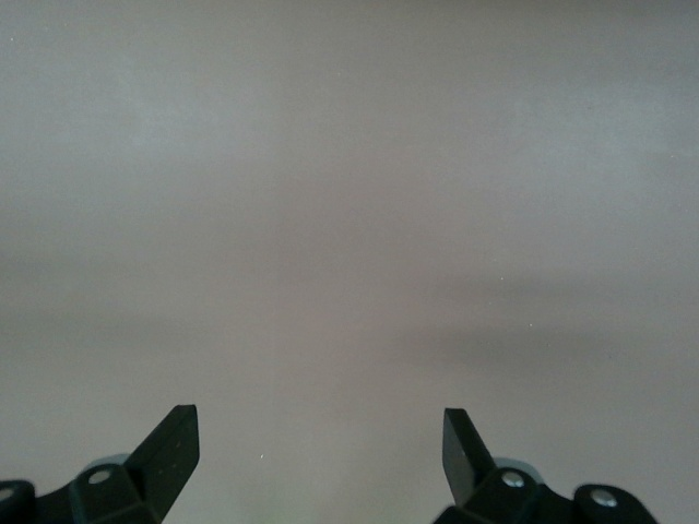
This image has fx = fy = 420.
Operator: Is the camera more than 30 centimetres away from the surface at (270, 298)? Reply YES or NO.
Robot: YES.
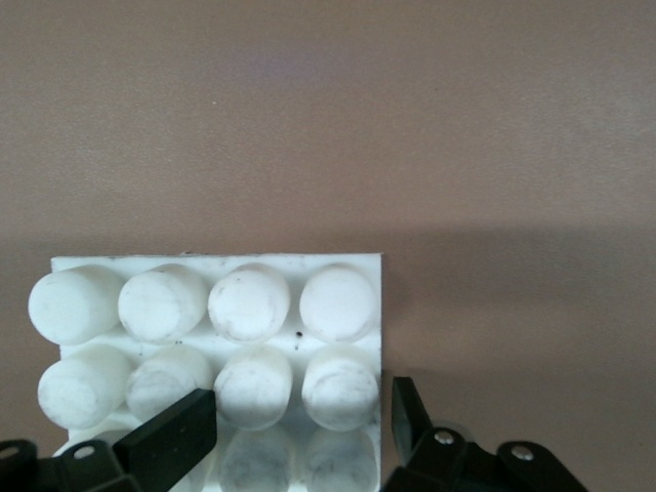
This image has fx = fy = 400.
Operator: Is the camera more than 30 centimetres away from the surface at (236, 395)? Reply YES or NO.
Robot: NO.
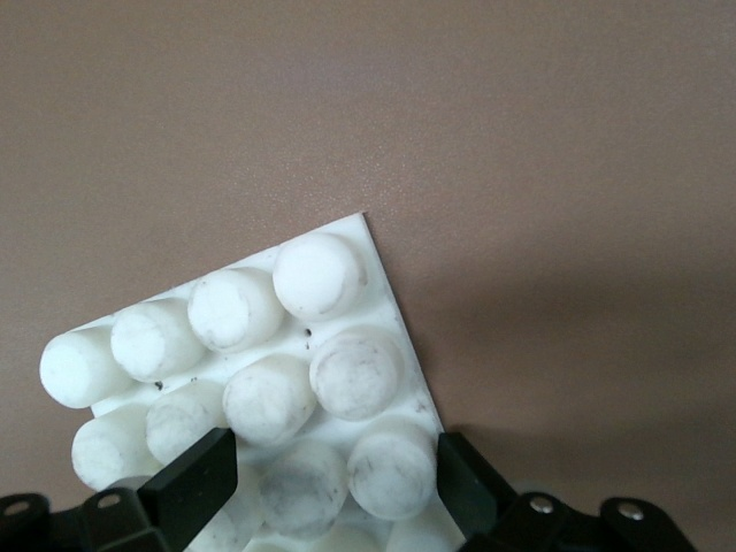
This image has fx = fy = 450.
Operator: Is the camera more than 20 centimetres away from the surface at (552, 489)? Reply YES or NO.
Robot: NO.
